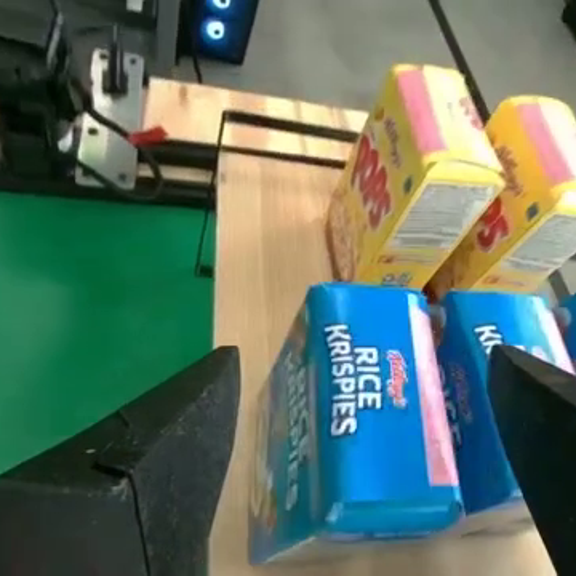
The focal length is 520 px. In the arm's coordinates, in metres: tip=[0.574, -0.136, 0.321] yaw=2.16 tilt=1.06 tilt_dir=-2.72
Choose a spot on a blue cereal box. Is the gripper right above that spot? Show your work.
Blue cereal box: at (354, 458)
Going straight down, the gripper lands at: (311, 458)
Gap right in the picture: about 0.009 m
Gap up in the picture: about -0.003 m
Picture right, in the arm's axes = (cos(yaw), sin(yaw)) = (cos(2.16), sin(2.16)) = (-0.556, 0.831)
Picture up, in the arm's axes = (-sin(yaw), cos(yaw)) = (-0.831, -0.556)
Move = gap right * picture right + gap up * picture up = 0.009 * (-0.556, 0.831) + (-0.003) * (-0.831, -0.556) = (-0.003, 0.009) m
Goal = tip + move = (0.574, -0.136) + (-0.003, 0.009) = (0.571, -0.127) m
Length of the move = sqrt((-0.003)^2 + 0.009^2) = 0.009 m
Lined up (within 0.02 m)? 0.009 < 0.02, so yes
